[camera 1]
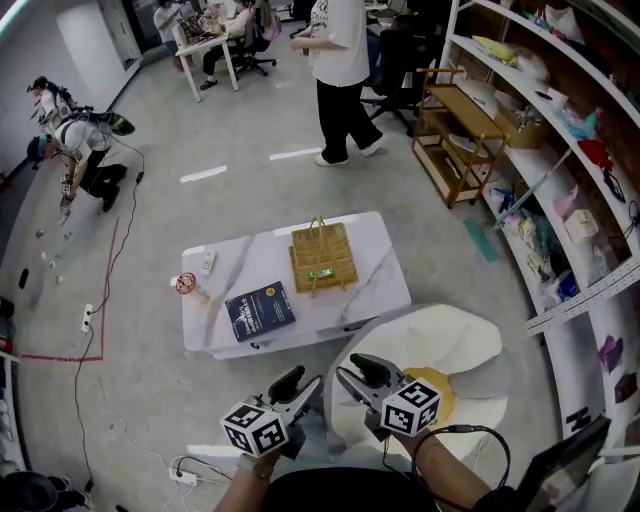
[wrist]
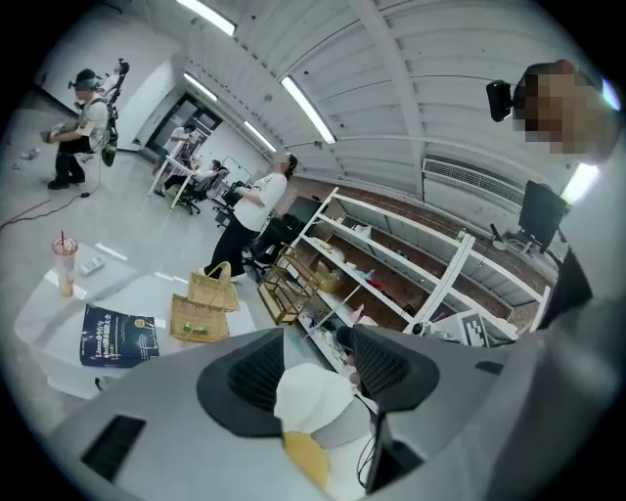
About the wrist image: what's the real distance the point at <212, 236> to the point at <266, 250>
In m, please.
approx. 1.24 meters

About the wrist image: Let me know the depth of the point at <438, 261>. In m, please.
approx. 1.61 meters

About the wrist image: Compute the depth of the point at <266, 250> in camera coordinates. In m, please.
approx. 2.30 meters

